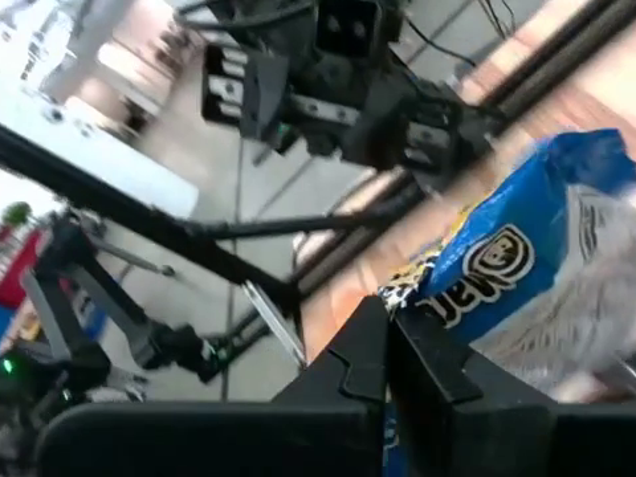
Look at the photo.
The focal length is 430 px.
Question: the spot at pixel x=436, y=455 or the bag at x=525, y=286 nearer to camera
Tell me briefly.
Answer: Should be the spot at pixel x=436, y=455.

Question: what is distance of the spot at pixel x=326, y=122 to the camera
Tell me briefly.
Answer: 30.5 centimeters, roughly.

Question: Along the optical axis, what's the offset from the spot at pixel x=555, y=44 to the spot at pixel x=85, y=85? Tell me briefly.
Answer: Estimated 448.3 centimeters.

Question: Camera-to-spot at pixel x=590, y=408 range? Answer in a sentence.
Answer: The spot at pixel x=590, y=408 sits about 3.4 centimeters away.

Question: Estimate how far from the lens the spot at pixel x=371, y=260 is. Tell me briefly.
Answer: Somewhere near 67.4 centimeters.

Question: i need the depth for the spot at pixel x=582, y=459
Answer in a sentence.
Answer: That's 3.5 centimeters.

